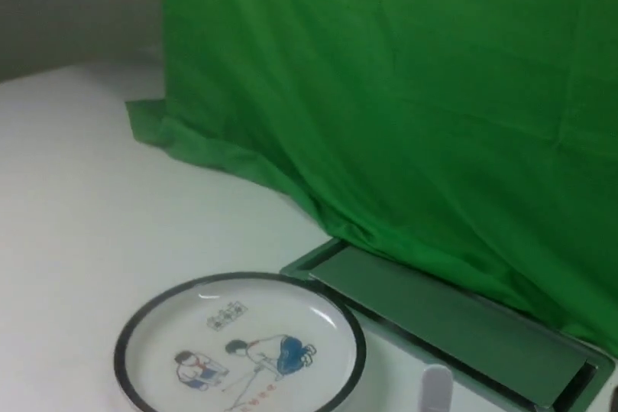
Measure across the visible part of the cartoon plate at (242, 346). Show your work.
Actual span ≈ 18.6 cm
Edge pixels: (117, 378), (363, 337)
Span in pixels = √((363 − 117)² + (378 − 337)²) = 249 px
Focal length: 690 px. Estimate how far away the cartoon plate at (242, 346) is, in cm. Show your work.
Depth = focal length × actual span / span in pixels = 690 × 18.6 / 249 = 51.5 cm
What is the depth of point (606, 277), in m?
0.603
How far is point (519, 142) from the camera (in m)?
0.598
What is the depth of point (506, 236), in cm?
64.2
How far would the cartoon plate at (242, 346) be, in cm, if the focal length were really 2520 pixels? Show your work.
Depth = focal length × actual span / span in pixels = 2520 × 18.6 / 249 = 188.2 cm
